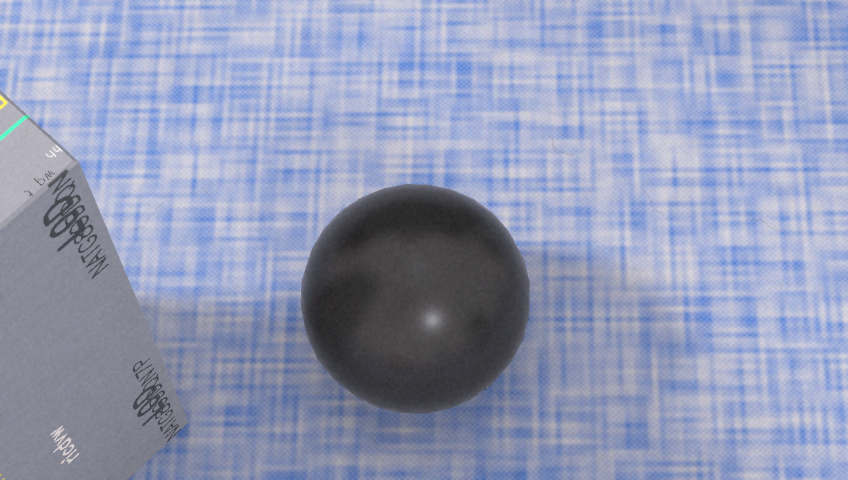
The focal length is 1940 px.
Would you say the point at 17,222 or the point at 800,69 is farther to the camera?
the point at 800,69

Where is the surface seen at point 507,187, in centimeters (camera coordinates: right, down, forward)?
(2.7, -1.7, 61.8)

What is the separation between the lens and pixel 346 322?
1.767ft

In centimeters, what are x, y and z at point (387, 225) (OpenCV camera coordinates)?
(-1.0, -0.4, 54.1)

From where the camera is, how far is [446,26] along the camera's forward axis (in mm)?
645

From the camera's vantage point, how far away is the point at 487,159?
0.622m

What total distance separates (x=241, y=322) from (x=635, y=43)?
0.523 ft

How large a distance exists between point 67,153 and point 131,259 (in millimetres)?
177

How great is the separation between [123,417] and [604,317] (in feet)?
0.495

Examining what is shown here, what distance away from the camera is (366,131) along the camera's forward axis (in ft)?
2.062

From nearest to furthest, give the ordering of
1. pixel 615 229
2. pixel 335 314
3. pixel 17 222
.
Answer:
1. pixel 17 222
2. pixel 335 314
3. pixel 615 229

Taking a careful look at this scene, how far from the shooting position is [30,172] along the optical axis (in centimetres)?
43.5

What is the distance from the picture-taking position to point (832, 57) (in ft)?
2.079

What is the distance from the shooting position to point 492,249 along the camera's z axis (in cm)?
54.4

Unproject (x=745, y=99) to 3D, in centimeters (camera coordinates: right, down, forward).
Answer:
(10.4, -4.5, 62.8)

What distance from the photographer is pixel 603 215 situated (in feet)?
2.008

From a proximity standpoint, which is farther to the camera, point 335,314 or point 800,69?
point 800,69

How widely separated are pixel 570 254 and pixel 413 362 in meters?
0.090

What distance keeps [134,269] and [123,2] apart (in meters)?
0.100

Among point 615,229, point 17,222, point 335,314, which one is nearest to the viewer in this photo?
point 17,222

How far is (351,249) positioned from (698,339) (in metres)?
0.119

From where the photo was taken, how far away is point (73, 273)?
0.469 m

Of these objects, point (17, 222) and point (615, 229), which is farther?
point (615, 229)
